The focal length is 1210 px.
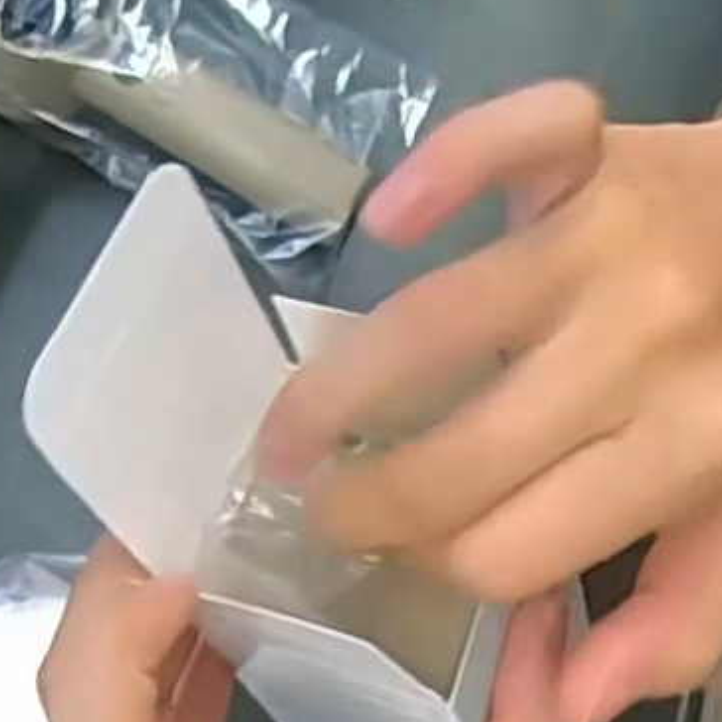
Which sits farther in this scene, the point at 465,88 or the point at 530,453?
the point at 465,88

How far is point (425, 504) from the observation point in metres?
0.20

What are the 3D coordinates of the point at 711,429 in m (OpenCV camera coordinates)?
(0.056, 0.011, 0.200)

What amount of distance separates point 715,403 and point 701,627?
0.143 ft

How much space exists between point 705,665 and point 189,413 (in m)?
0.10

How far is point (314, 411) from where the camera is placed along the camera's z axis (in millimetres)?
198

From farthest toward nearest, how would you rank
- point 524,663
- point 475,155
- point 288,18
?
1. point 288,18
2. point 524,663
3. point 475,155

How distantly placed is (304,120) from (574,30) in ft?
0.39

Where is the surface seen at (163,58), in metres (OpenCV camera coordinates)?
(-0.067, -0.104, 0.406)

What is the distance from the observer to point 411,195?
0.19 metres

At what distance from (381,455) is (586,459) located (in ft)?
0.11

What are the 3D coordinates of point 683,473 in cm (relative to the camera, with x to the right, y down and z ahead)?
(5.2, 1.8, 20.2)

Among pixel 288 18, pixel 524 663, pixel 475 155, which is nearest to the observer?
pixel 475 155

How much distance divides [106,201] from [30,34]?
0.226ft

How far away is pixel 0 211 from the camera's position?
422mm

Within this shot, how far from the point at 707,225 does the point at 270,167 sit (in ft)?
0.75

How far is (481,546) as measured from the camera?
0.672ft

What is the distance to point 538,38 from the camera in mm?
483

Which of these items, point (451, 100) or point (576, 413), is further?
point (451, 100)

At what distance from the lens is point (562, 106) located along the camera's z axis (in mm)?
189

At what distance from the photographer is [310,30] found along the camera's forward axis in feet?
1.48

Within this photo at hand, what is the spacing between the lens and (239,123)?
41.9 cm
